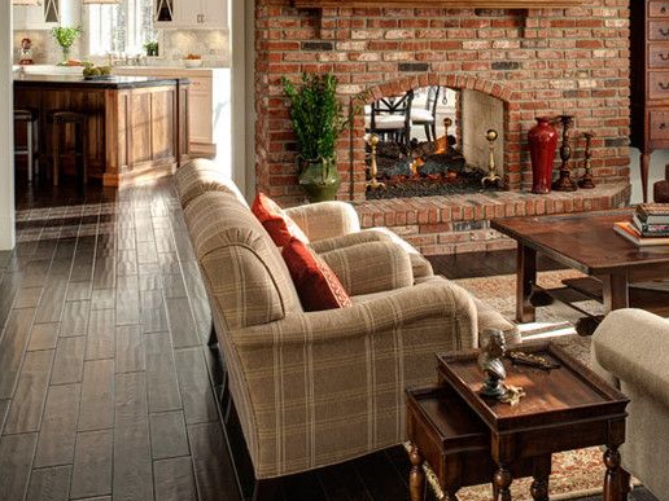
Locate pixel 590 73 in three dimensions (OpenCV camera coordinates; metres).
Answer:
(1.76, -1.22, 6.67)

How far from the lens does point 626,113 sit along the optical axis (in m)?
6.78

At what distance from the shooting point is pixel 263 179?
6.44 metres

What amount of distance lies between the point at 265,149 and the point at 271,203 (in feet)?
9.48

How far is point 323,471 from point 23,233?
4578mm

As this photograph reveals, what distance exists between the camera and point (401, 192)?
21.7 feet

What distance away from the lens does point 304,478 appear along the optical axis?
3.03 meters

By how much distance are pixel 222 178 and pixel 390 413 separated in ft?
4.13

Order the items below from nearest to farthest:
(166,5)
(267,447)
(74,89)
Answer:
(267,447) < (74,89) < (166,5)

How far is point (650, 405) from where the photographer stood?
239 cm

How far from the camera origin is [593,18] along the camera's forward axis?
6602 mm

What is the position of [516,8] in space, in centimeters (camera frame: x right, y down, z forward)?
(119, -159, 640)

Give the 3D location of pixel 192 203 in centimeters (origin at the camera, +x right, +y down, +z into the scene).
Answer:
(-44, -15, 321)

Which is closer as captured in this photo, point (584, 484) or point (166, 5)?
point (584, 484)

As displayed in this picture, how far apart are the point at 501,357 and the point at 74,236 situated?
5.21 metres

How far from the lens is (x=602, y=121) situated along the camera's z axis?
6745mm

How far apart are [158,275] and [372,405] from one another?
3130 mm

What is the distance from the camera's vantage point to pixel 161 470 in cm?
312

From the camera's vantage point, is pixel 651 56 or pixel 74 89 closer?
pixel 651 56

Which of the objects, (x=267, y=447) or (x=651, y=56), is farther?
(x=651, y=56)

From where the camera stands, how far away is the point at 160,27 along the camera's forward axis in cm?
1260

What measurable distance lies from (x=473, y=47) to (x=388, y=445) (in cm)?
406

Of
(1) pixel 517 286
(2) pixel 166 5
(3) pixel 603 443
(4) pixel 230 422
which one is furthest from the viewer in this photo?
(2) pixel 166 5
